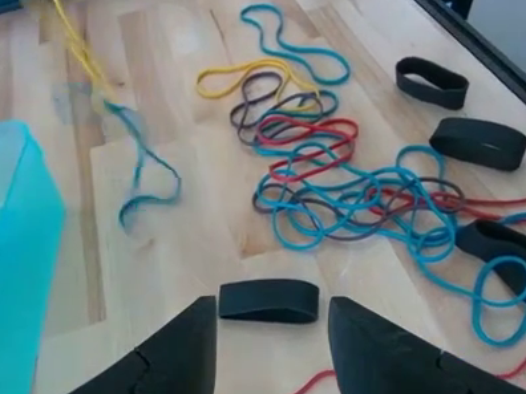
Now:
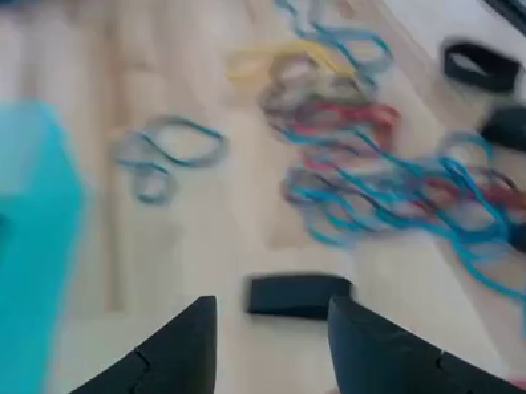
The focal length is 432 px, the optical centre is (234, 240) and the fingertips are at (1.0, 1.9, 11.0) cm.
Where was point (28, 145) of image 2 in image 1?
[6, 164]
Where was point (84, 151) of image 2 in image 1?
[59, 167]
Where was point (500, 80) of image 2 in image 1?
[451, 96]
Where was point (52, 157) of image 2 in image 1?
[29, 174]
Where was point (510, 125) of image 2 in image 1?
[456, 136]
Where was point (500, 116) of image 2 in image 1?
[446, 127]
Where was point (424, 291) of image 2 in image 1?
[382, 292]
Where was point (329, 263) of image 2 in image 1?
[295, 269]
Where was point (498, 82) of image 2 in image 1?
[449, 99]
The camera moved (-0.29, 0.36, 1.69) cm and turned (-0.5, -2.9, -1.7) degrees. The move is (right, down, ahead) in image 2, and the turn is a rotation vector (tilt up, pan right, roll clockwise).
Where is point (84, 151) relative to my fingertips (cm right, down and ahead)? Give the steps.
Same point in image 1: (59, 167)
Lens distortion: small, but the parallax is too slight for a reliable depth
Estimated depth ~ 32.7 cm
Right of the camera ~ -11.5 cm
Down from the camera ~ -6.7 cm
Offset = (right, down, depth) - fingertips = (-11.5, -6.7, 32.7) - (1.0, 1.9, 11.0) = (-12.5, -8.6, 21.7) cm
Between the fingers? no
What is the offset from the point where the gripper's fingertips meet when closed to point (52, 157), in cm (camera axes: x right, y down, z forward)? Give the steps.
Same point in image 1: (29, 174)
Lens distortion: small
Corrected for the turn = (29, 174) rotated by (0.5, 2.9, 1.7) degrees = (57, 166)
Parallax in y = 166 - 157 = 9 px, too small to triangulate
Estimated depth ~ 25.0 cm
Right of the camera = (x - centre x) * depth / focal length = (52 - 234) * 25.0 / 432 = -10.5 cm
Down from the camera = (y - centre y) * depth / focal length = (157 - 240) * 25.0 / 432 = -4.8 cm
Offset = (right, down, depth) - fingertips = (-10.5, -4.8, 25.0) - (1.0, 1.9, 11.0) = (-11.5, -6.7, 14.0) cm
Between the fingers? no
